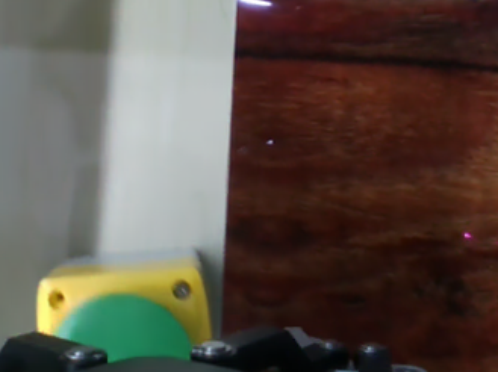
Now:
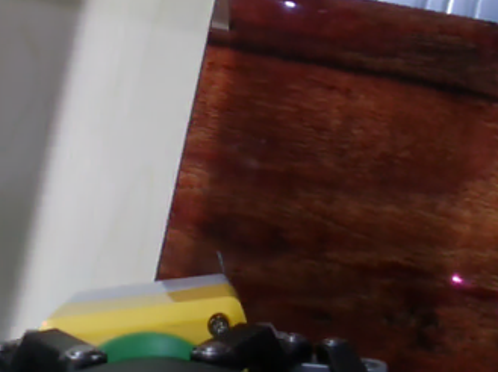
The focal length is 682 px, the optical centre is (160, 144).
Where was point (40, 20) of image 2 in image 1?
[72, 69]
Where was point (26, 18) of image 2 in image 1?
[58, 69]
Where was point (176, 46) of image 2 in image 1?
[206, 74]
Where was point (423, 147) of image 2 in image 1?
[424, 124]
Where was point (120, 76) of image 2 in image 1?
[157, 110]
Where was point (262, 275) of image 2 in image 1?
[292, 270]
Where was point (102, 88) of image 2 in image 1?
[141, 124]
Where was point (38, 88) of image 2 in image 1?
[81, 133]
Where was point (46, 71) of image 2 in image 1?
[85, 117]
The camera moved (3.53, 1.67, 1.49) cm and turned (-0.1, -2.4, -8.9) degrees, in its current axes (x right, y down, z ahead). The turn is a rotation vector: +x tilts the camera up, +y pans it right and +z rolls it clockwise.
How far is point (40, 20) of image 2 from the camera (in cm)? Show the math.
In image 1: (72, 69)
Lens distortion: small
With the camera's turn undone = (72, 69) rotated by (0.1, 2.4, 8.9) degrees = (113, 58)
Parallax in x = 113 - 40 = 73 px
Pixels from centre = 113 - 160 = -47 px
Depth = (focal length · move right - pixels from centre · move ahead) / parallax = (682 · 3.53 - (-47) · 1.49) / 73 = (2407.46 - (-70.03)) / 73 = 2477.49 / 73 = 33.9 cm
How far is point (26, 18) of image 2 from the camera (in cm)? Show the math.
In image 1: (58, 69)
Lens distortion: small
With the camera's turn undone = (58, 69) rotated by (0.1, 2.4, 8.9) degrees = (100, 56)
Parallax in x = 100 - 26 = 74 px
Pixels from centre = 100 - 160 = -60 px
Depth = (focal length · move right - pixels from centre · move ahead) / parallax = (682 · 3.53 - (-60) · 1.49) / 74 = (2407.46 - (-89.4)) / 74 = 2496.86 / 74 = 33.7 cm
